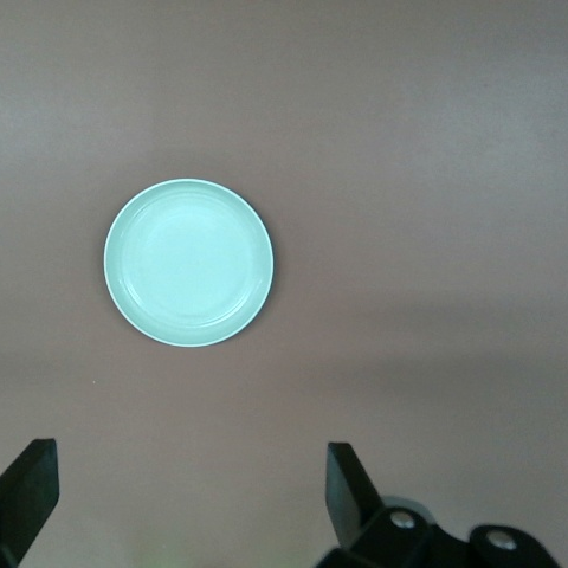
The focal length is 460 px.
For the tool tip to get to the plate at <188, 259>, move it 3.1 centimetres left, 4.6 centimetres up and 39.9 centimetres forward.
